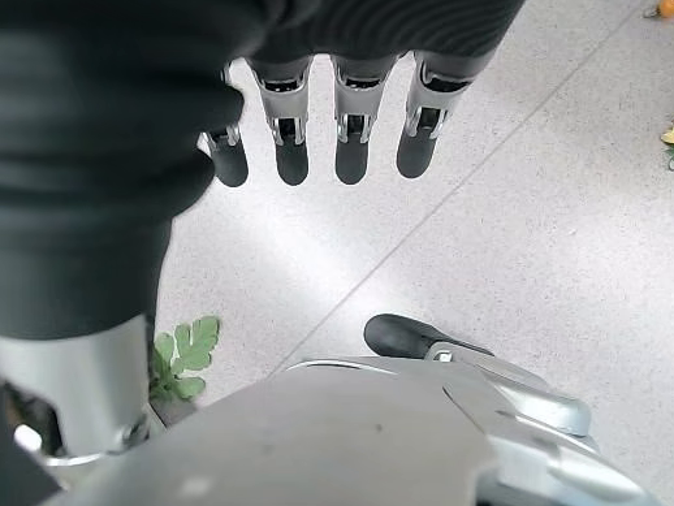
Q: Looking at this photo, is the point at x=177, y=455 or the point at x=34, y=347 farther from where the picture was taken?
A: The point at x=177, y=455.
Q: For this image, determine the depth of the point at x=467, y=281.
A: 0.666 meters.
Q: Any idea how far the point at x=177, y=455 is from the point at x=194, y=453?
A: 0.004 meters.
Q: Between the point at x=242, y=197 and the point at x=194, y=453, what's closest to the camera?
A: The point at x=194, y=453.
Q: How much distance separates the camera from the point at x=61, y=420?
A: 0.067 meters.
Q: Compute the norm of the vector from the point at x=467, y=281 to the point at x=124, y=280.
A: 0.651 meters.
